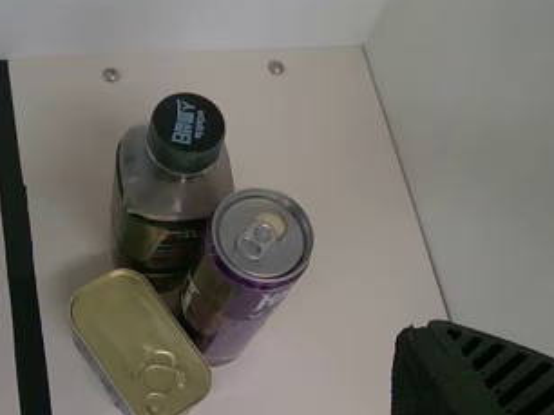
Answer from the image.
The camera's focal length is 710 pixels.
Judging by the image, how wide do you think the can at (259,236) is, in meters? 0.050 meters.
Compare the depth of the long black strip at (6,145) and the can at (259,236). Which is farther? The long black strip.
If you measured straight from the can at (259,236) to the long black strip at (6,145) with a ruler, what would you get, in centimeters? 25.4 centimeters.
